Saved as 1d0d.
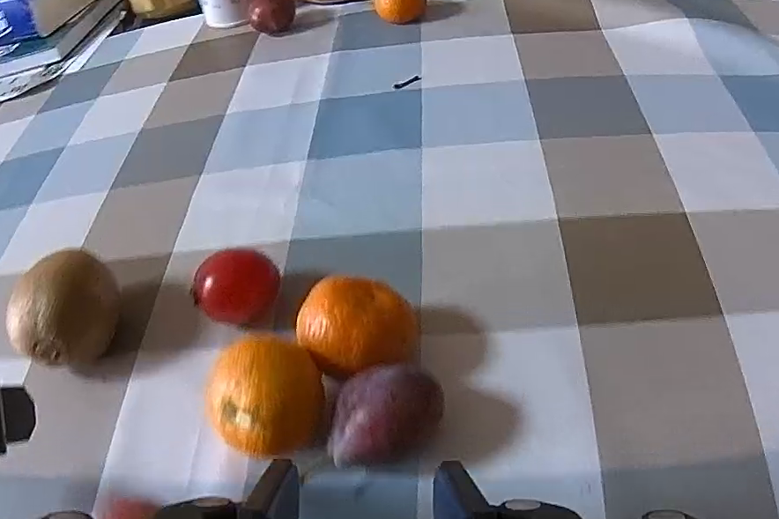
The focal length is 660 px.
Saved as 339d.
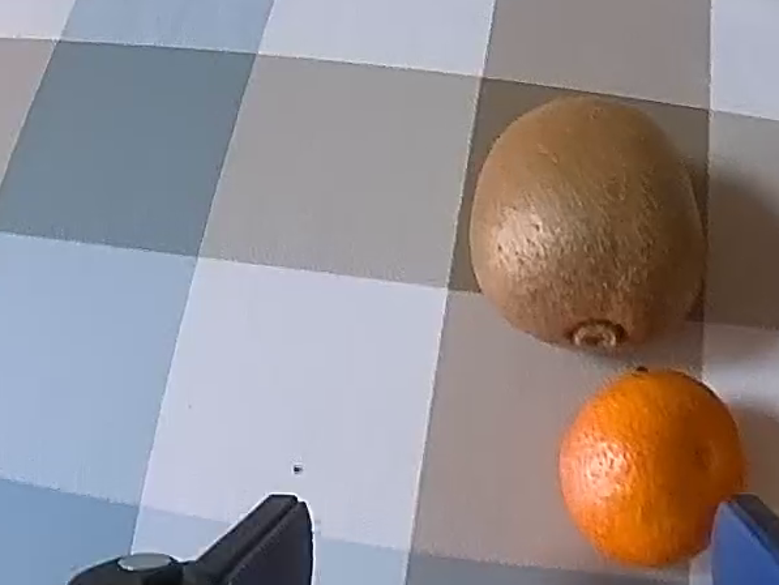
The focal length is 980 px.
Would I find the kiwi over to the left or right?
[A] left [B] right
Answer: B
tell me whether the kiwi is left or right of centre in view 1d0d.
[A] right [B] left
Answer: B
